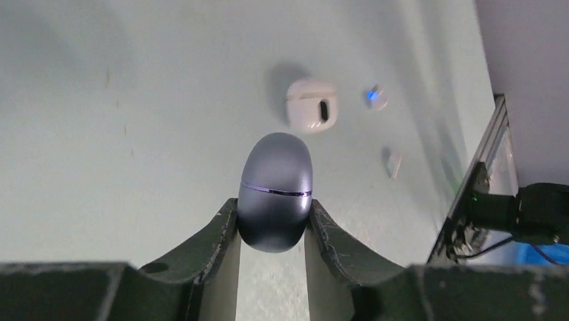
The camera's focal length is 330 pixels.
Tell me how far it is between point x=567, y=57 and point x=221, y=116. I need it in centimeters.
About 71.4cm
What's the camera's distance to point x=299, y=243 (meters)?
About 0.295m
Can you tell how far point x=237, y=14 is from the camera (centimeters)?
About 24.5cm
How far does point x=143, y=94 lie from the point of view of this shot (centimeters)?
About 19.9cm
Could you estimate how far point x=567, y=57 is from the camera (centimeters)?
About 62.0cm
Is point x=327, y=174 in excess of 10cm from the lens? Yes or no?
Yes
